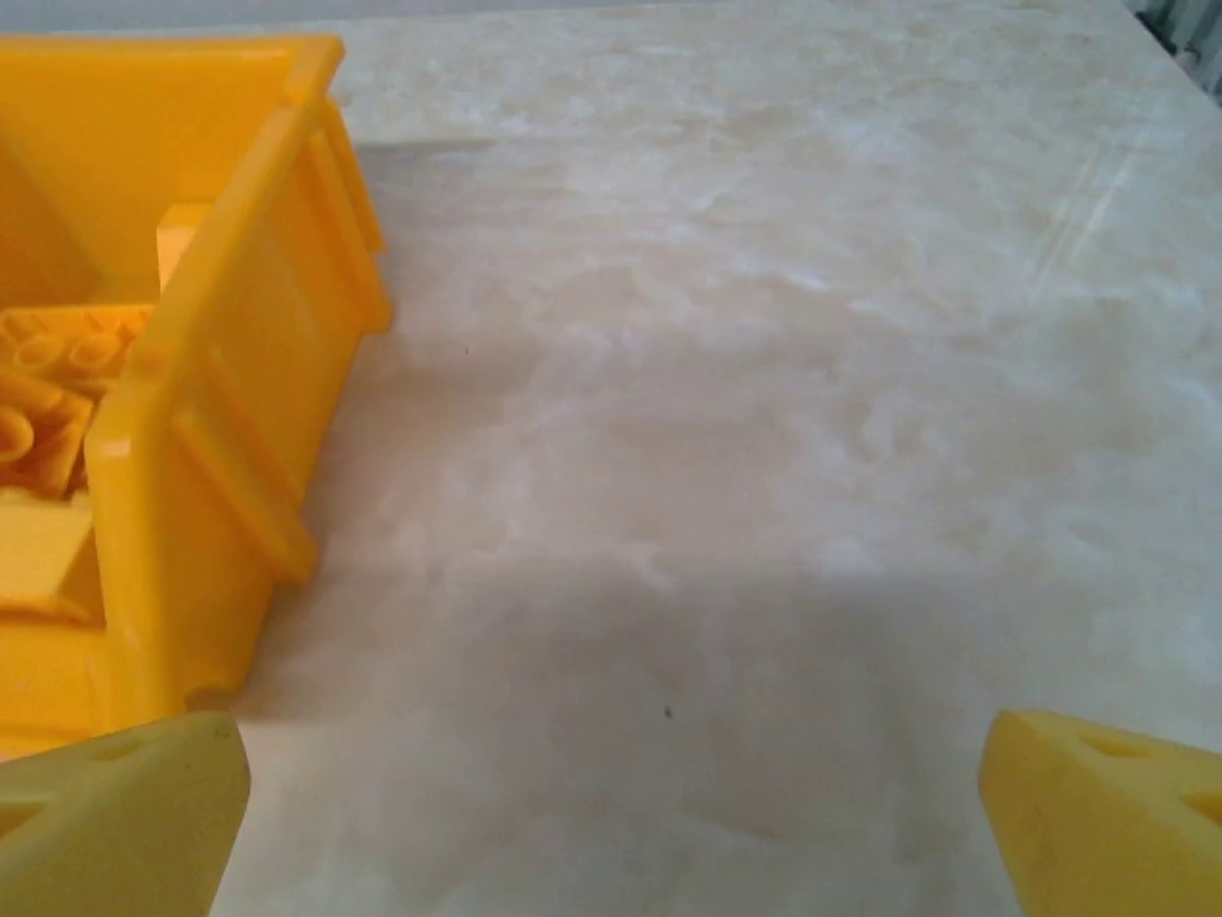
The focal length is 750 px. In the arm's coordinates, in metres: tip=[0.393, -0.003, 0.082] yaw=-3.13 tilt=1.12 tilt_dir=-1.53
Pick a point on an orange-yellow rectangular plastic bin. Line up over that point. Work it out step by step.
Orange-yellow rectangular plastic bin: at (193, 295)
Spot straight below the gripper: (635, 869)
Offset right in the image ≈ -0.079 m
Offset up in the image ≈ 0.083 m
Image right, in the arm's axes = (cos(yaw), sin(yaw)) = (cos(-3.13), sin(-3.13)) = (-1.000, -0.012)
Image up, in the arm's axes = (-sin(yaw), cos(yaw)) = (0.012, -1.000)
Move = offset right * image right + offset up * image up = -0.079 * (-1.000, -0.012) + 0.083 * (0.012, -1.000) = (0.080, -0.082) m
Target = tip + move = (0.393, -0.003) + (0.080, -0.082) = (0.473, -0.085) m
Distance to move = sqrt(0.080^2 + (-0.082)^2) = 0.115 m
Lined up already (within 0.02 m)? 0.115 >= 0.02, so no
